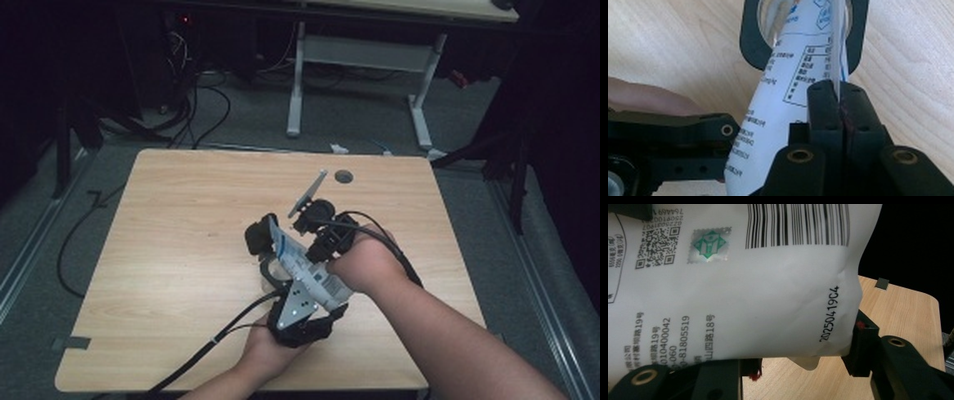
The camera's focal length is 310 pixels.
Operator: Where along the depth axis is the black-rimmed cup seen at [770, 3], counting from the camera, in mm? Answer in JSON.
Robot: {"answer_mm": 186}
Operator: What's the z-distance of the surface at [797, 108] from the camera, in mm? Answer in JSON.
Robot: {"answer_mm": 136}
Operator: Work out how far the surface at [811, 123] is from the camera's viewpoint. (Unit: mm) Answer in JSON.
Robot: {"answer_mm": 82}
Operator: I need to know: is the surface at [850, 171] nearer the camera than the surface at [679, 55] is? Answer in JSON.
Robot: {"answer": true}
